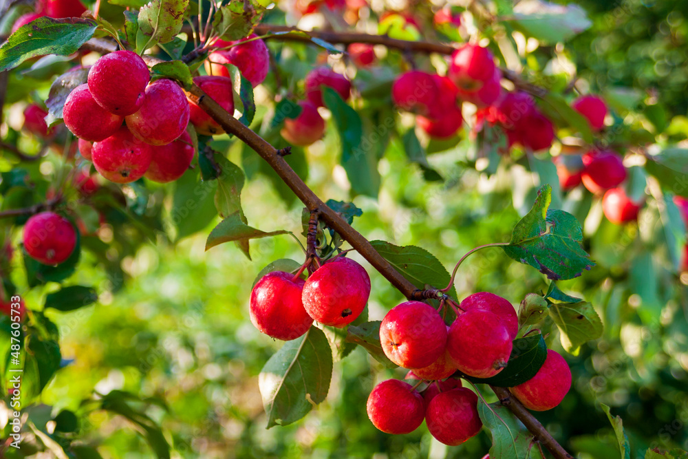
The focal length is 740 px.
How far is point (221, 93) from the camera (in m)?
0.37
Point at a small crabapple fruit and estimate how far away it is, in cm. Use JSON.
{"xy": [336, 292], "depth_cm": 30.6}
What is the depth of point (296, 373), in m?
0.37
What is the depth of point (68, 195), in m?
0.51
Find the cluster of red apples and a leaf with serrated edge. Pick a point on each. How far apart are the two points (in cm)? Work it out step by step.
Cluster of red apples: pixel (450, 356), depth ≈ 31.4 cm
Leaf with serrated edge: pixel (296, 378), depth ≈ 36.8 cm
Gap in the image plane ≈ 7.2 cm
Depth gap = 36.8 − 31.4 = 5.4 cm
Straight-line distance = √(gap in the image plane² + depth gap²) = √(7.2² + 5.4²) = 9.0 cm
